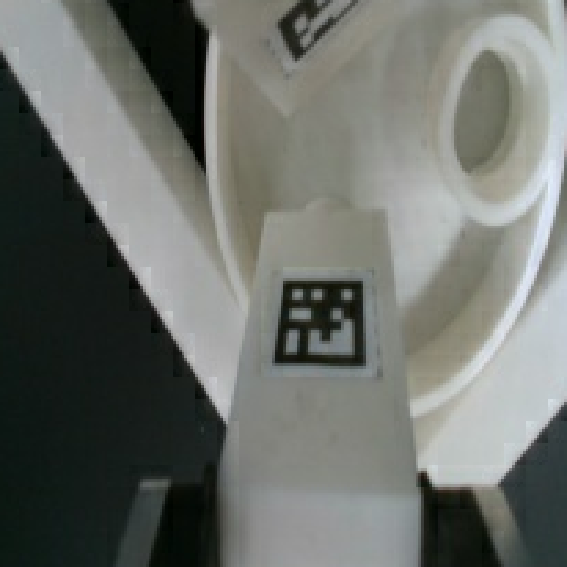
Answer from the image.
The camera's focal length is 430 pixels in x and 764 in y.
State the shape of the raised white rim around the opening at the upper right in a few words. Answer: A round ring
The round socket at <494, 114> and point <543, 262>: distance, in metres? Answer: 0.030m
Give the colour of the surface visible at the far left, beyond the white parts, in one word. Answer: Black
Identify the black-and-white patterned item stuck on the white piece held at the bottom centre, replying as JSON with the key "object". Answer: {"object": "fiducial marker"}
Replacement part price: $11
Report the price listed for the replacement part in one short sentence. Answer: The replacement part costs $11.
